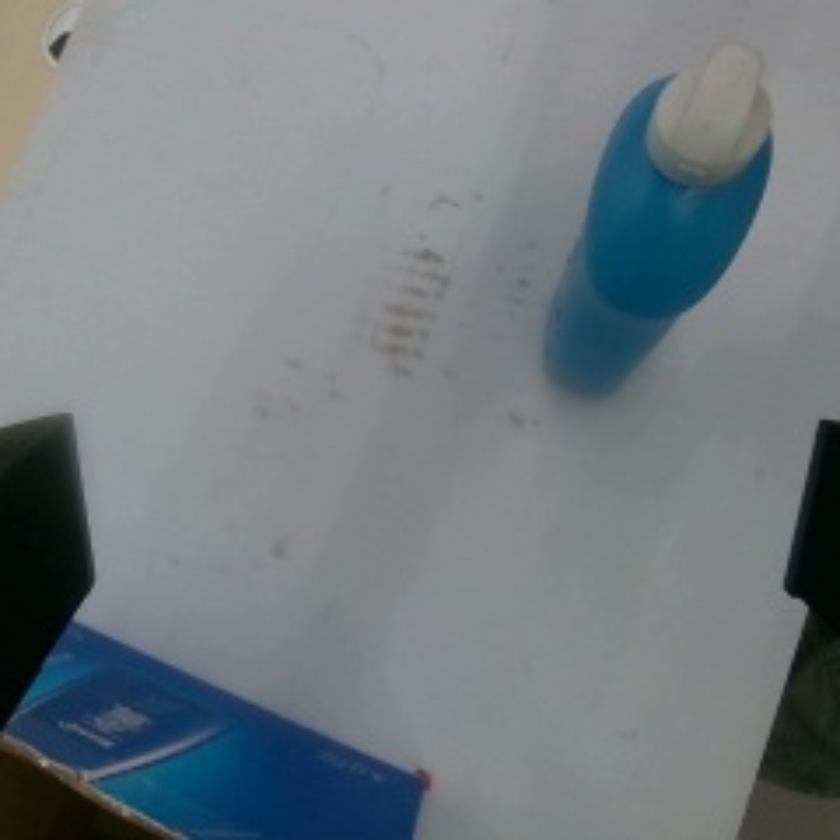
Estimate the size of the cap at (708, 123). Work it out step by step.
Actual size ≈ 3.4 cm
Opposite edges: (708, 61), (708, 183)
Size in the image = 183 - 61 = 122 px
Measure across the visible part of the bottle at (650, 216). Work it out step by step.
Actual size ≈ 4.9 cm
Opposite edges: (593, 197), (738, 247)
Size in the image = √((738 - 593)² + (247 - 197)²) = 153 px
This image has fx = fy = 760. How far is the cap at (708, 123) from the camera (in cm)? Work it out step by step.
Depth = focal length · actual size / size in the image = 760 · 3.4 / 122 = 21.2 cm
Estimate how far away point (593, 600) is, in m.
0.383
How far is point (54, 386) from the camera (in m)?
0.443
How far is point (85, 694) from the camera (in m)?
0.316
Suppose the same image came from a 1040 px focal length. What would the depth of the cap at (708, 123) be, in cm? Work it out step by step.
Depth = focal length · actual size / size in the image = 1040 · 3.4 / 122 = 29.0 cm
